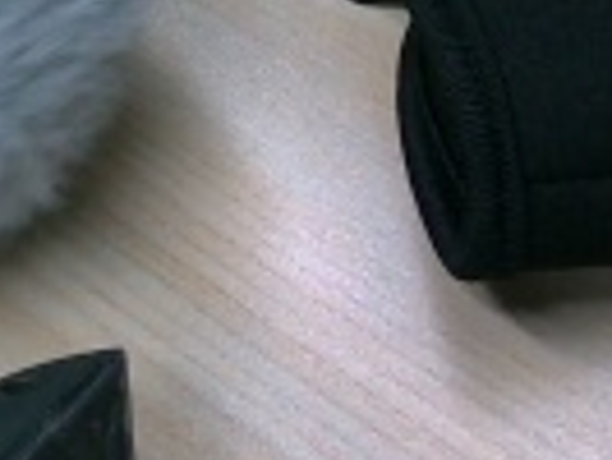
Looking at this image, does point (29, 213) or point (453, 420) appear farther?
point (29, 213)

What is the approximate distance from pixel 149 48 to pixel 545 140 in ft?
0.206

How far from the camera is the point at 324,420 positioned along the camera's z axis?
0.353ft

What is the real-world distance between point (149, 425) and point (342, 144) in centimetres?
4.2

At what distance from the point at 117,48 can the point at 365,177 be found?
0.038 meters

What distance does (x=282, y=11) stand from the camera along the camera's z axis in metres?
0.142

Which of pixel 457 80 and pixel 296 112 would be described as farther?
pixel 296 112

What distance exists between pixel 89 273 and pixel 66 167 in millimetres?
16

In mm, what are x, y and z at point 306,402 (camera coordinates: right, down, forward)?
(0, 19, 109)

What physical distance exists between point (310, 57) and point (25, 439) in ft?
0.263

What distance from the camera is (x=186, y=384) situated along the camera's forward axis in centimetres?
11.2

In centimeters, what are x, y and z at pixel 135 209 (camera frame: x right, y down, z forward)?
(-2.0, -0.2, 12.6)

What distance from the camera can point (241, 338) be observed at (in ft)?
0.376

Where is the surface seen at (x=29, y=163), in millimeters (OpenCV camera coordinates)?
(-33, -8, 130)

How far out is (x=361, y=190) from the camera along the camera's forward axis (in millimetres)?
124

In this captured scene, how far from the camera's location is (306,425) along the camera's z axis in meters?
0.108

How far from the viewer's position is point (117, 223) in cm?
12.6

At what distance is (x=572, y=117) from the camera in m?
0.099

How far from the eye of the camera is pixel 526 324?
11.1 centimetres

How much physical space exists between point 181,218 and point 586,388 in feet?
0.172
